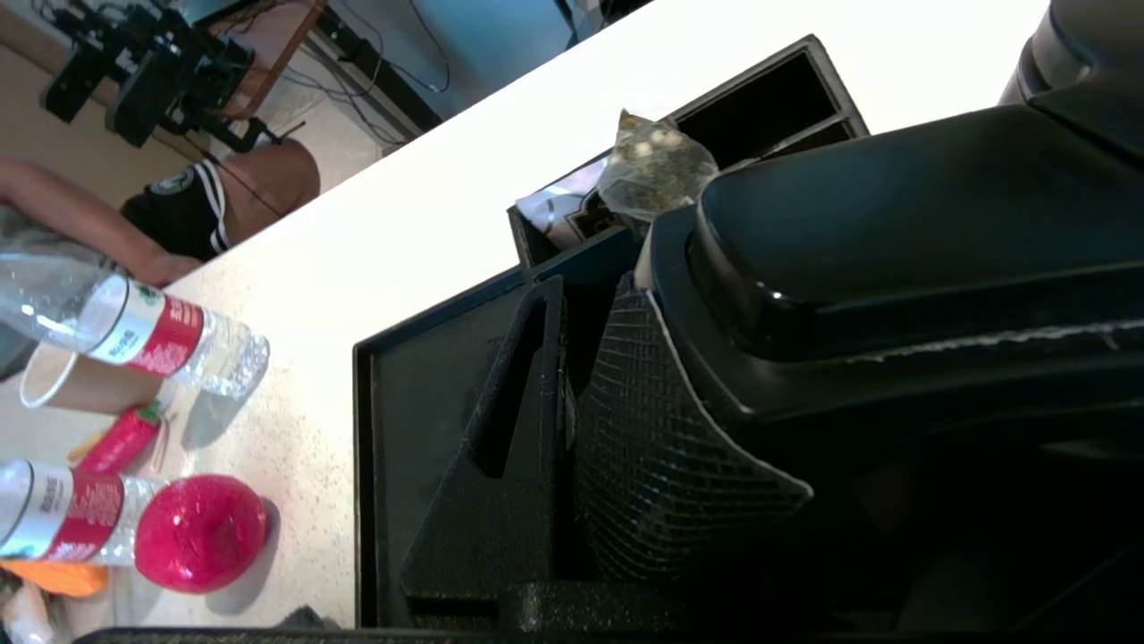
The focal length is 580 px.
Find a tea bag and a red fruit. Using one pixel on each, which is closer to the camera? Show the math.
Tea bag: at (657, 175), depth ~ 24.1 cm
Red fruit: at (200, 539), depth ~ 37.8 cm
Depths: 24.1 < 37.8
Closer: tea bag
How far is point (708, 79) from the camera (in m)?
0.386
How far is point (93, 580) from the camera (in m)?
0.478
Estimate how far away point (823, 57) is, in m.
0.240
